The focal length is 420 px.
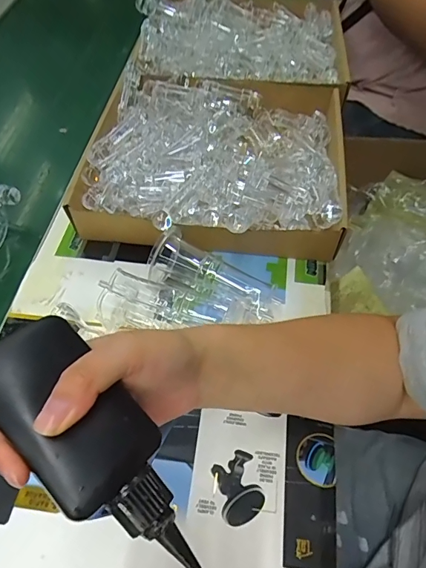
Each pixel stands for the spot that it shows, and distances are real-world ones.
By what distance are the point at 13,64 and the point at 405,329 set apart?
122.7 cm

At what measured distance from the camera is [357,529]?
1.534 feet

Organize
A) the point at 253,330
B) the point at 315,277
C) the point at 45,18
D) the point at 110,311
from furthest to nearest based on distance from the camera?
the point at 45,18 → the point at 315,277 → the point at 110,311 → the point at 253,330

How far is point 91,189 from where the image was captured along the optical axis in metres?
0.49

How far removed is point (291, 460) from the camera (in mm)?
360

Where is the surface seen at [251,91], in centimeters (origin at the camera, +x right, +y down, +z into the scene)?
(5.4, -27.3, 59.8)

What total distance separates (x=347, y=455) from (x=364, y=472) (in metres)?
0.03

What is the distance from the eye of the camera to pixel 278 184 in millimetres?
452

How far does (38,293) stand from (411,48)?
30.93 inches

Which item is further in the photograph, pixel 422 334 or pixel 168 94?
pixel 168 94

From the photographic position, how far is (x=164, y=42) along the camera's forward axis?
0.66 m

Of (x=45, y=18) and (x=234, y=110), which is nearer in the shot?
(x=234, y=110)

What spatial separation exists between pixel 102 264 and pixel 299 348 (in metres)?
0.26

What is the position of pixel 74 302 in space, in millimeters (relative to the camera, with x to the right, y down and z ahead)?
(-149, 20, 455)

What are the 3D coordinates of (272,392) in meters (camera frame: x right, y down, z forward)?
(0.043, 0.078, 0.302)

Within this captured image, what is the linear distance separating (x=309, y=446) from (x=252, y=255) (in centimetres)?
21.5

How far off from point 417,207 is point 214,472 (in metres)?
0.64

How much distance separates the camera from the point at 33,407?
0.643ft

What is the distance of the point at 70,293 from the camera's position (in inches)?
18.20

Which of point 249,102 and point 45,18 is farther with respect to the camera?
point 45,18

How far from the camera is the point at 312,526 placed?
331 mm

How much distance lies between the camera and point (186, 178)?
1.539ft

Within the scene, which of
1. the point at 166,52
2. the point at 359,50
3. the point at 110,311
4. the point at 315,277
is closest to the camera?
the point at 110,311
